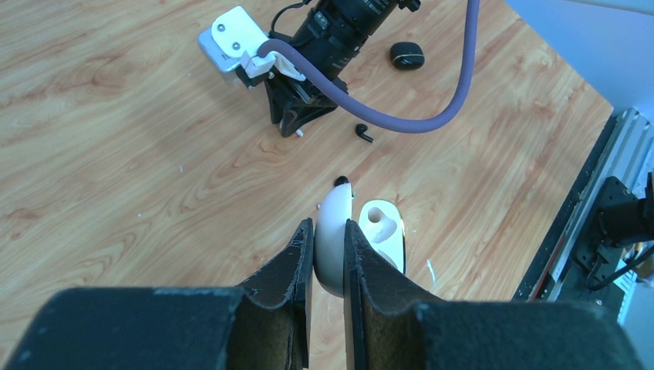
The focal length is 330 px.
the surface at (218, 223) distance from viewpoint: 36.6 cm
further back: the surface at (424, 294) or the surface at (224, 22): the surface at (224, 22)
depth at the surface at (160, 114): 38.4 cm
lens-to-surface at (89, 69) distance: 37.6 cm
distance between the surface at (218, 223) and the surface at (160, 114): 14.7 cm
